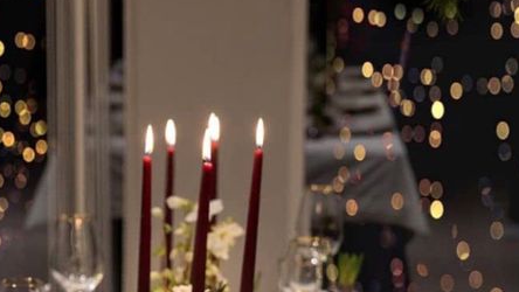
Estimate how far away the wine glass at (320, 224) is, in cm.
338.7
